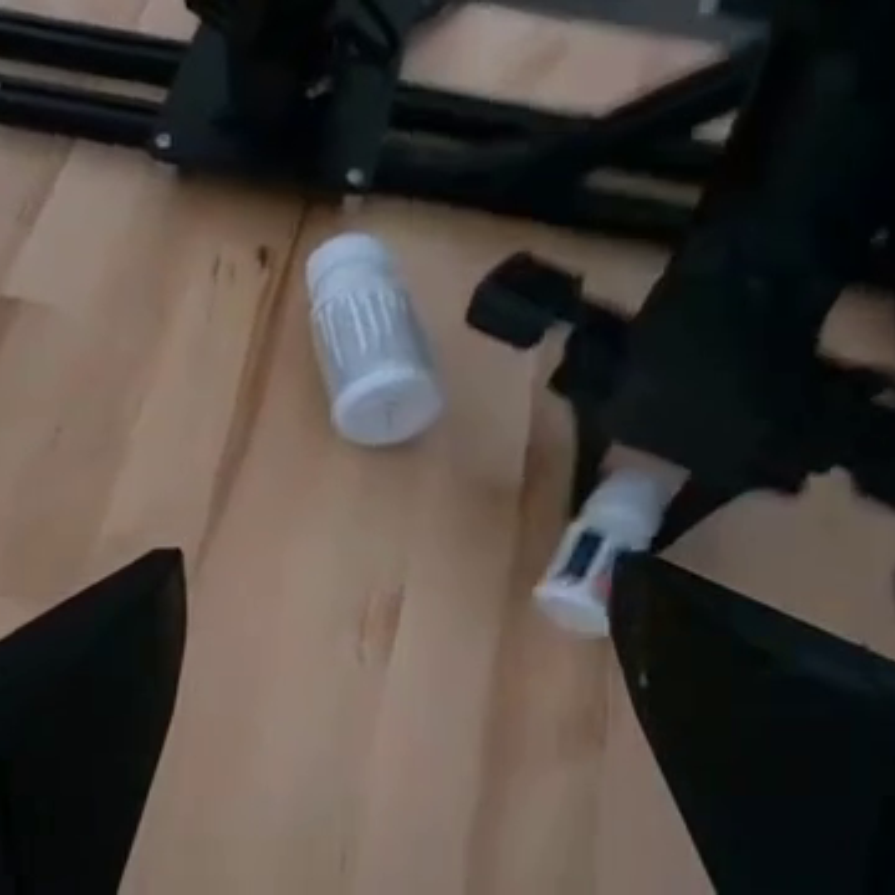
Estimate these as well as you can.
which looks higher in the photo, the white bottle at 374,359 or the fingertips the white bottle at 374,359
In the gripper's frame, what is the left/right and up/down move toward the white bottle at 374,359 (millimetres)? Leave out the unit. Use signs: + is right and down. (5, 25)
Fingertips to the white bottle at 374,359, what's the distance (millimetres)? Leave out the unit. 250
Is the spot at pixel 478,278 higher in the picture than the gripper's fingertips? yes
